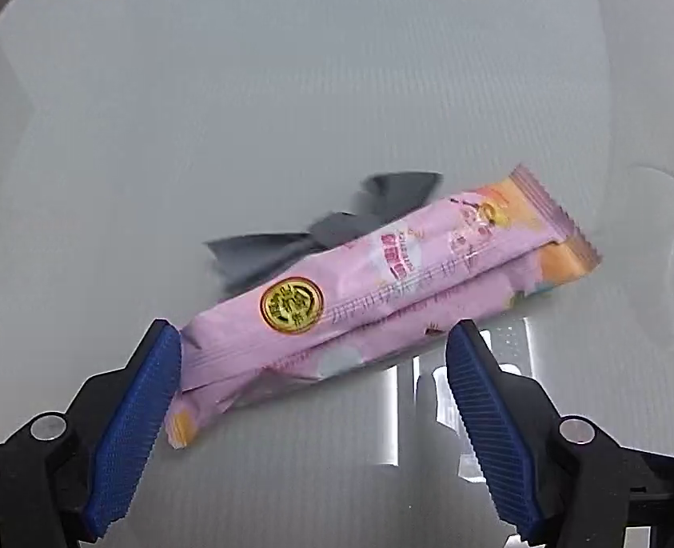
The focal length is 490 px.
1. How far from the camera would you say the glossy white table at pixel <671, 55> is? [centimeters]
Looks like 19.8 centimetres.
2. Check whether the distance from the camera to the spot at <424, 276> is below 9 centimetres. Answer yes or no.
No.
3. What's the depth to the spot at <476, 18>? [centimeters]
Roughly 20.0 centimetres from the viewpoint.
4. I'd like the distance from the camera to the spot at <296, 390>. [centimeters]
Looks like 12.4 centimetres.
